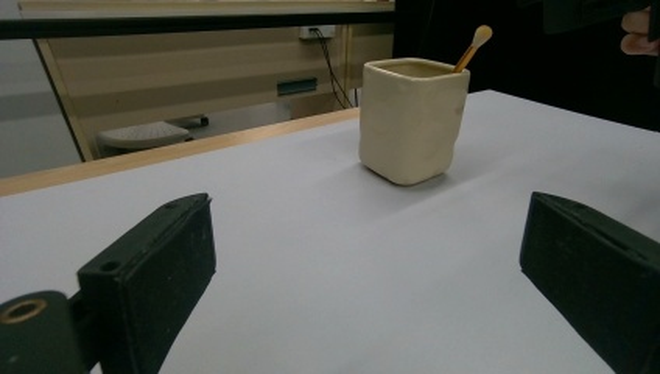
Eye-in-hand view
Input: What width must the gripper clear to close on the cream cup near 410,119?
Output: ~9.6 centimeters.
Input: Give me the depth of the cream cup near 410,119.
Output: ~29.6 centimeters.
